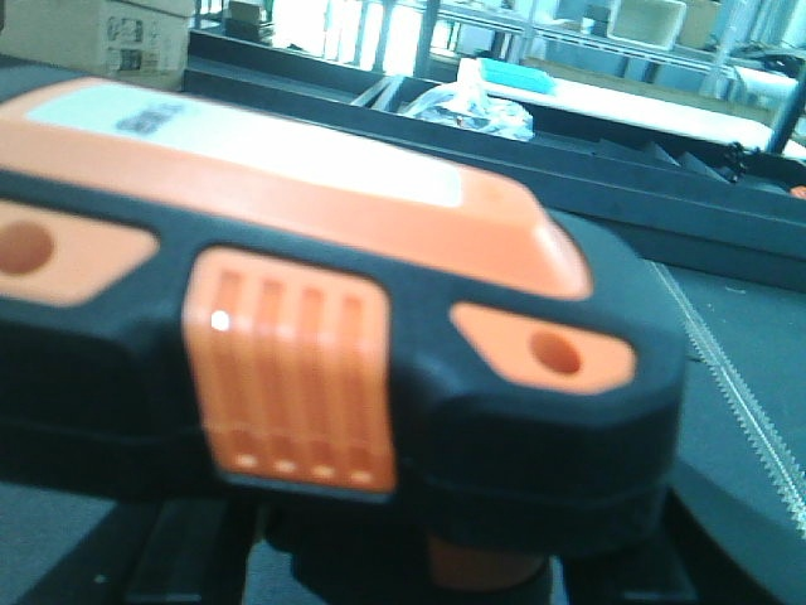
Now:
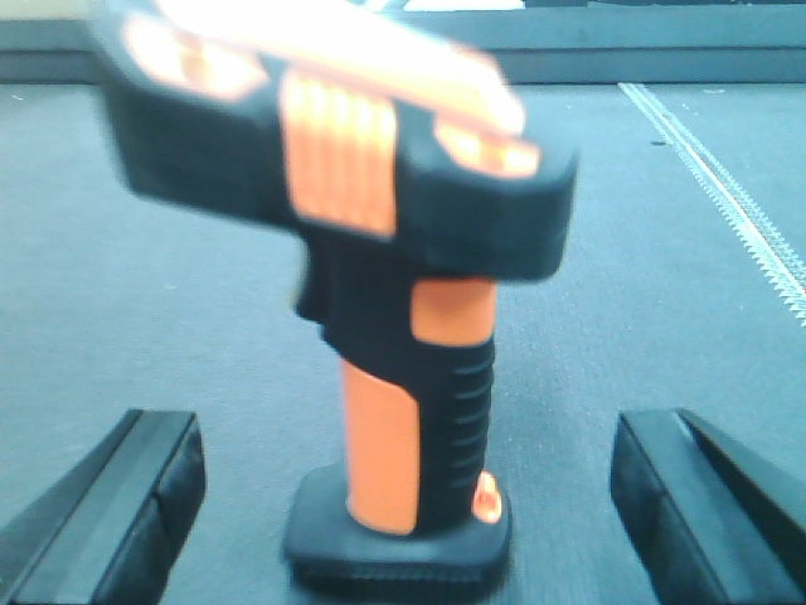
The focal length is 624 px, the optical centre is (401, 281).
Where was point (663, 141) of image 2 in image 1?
[698, 357]
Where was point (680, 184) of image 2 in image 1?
[724, 428]
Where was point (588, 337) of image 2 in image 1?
out of view
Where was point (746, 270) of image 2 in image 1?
out of view
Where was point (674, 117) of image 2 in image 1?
[703, 323]
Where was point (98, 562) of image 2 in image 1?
out of view
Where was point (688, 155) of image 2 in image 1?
[725, 383]
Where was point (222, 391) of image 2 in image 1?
out of view
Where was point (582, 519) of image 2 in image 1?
out of view
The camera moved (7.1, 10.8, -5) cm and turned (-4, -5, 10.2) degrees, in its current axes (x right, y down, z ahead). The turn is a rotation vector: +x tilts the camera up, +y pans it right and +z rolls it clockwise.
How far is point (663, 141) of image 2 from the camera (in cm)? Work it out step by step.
In image 1: (698, 357)
Lens distortion: small
With the camera's turn undone = (698, 357) rotated by (4, 5, -10.2) degrees = (772, 255)
Shift in y = 255 − 141 = 114 px
Pixels from centre = 255 − 281 = -26 px
Depth = (focal length × move down − pixels from centre × move ahead) ÷ shift = (624 × 10.8 − (-26) × (-5)) ÷ 114 = (6739.2 − 130) ÷ 114 = 6609.2 ÷ 114 = 58.0 cm
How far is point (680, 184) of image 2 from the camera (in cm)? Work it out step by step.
In image 1: (724, 428)
Lens distortion: small
With the camera's turn undone = (724, 428) rotated by (4, 5, -10.2) degrees = (811, 323)
Shift in y = 323 − 184 = 139 px
Pixels from centre = 323 − 281 = 42 px
Depth = (focal length × move down − pixels from centre × move ahead) ÷ shift = (624 × 10.8 − 42 × (-5)) ÷ 139 = (6739.2 − (-210)) ÷ 139 = 6949.2 ÷ 139 = 50.0 cm
